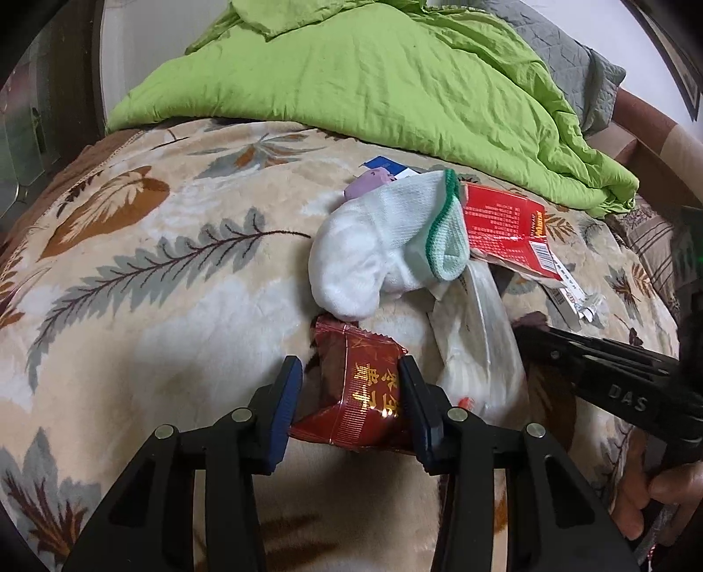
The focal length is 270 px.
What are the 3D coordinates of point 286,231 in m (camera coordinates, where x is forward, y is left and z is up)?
(0.187, 0.046, 0.045)

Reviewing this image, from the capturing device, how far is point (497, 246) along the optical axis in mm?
165

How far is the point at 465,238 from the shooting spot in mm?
140

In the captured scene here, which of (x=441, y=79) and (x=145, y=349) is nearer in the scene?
(x=145, y=349)

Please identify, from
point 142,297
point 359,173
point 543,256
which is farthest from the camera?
point 359,173

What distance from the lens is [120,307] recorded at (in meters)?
0.127

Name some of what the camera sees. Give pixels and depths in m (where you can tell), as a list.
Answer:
- dark red snack wrapper [356,387]: 0.093 m
- leaf-patterned blanket [145,308]: 0.131 m
- clear plastic bag [475,348]
- green duvet [374,79]: 0.344 m

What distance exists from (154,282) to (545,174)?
64.7cm

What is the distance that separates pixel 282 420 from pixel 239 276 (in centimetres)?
10.4

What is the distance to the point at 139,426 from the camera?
8.8 centimetres

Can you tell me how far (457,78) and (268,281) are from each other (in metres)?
0.560

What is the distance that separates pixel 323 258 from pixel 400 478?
0.366ft

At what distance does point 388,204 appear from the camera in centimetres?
13.6

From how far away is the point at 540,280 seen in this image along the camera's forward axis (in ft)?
0.467

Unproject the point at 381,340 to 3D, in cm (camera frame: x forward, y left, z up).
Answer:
(12.3, -1.4, -2.2)

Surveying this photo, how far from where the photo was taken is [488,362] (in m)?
0.125

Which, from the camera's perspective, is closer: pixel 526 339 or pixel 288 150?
pixel 526 339

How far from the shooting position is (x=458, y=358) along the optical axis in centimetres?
13.0
